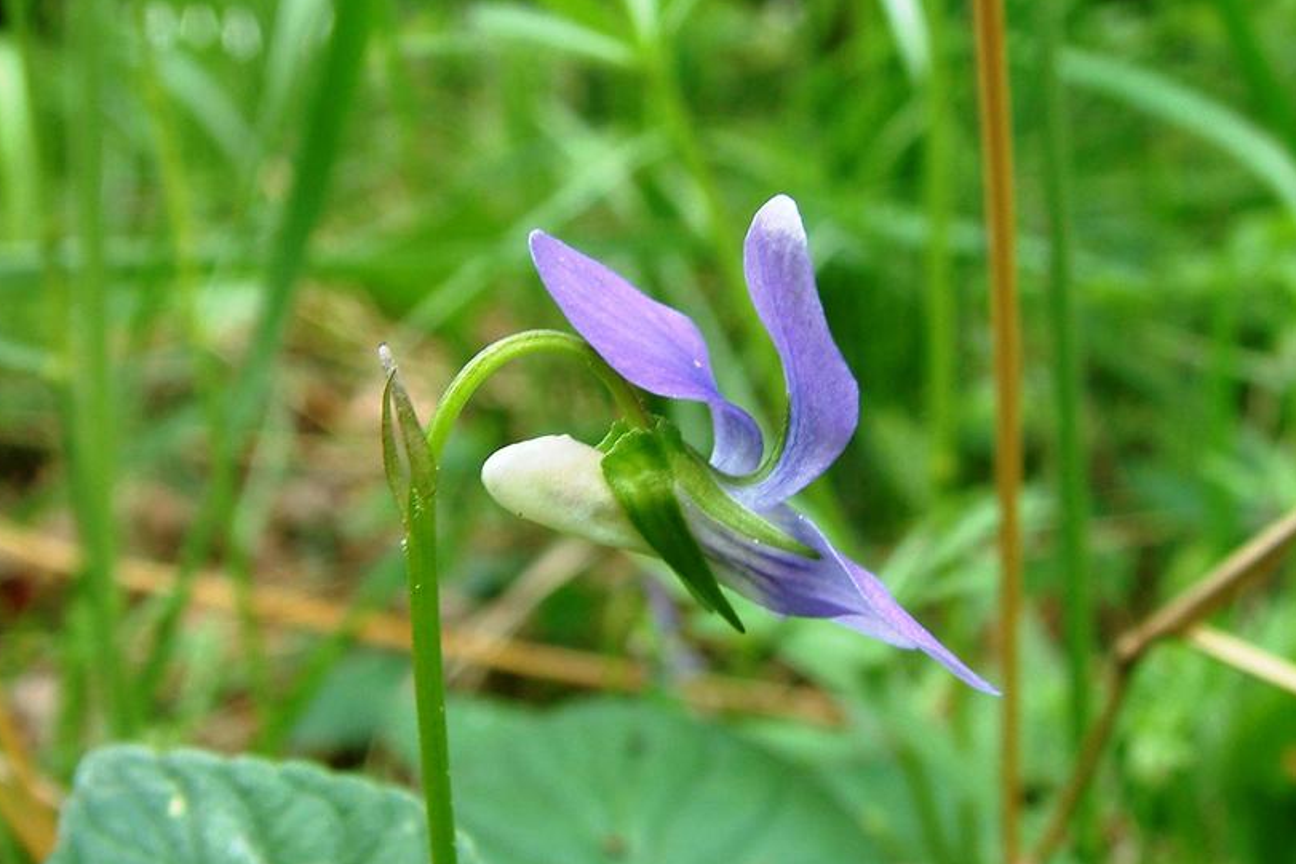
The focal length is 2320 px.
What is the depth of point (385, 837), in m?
0.094
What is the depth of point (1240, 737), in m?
0.135
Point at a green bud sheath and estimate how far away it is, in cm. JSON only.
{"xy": [660, 513], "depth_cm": 8.4}
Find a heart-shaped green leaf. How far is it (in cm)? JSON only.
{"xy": [655, 852], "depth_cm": 12.6}
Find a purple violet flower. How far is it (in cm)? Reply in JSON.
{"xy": [739, 443], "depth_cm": 8.7}
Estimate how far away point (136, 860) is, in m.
0.095
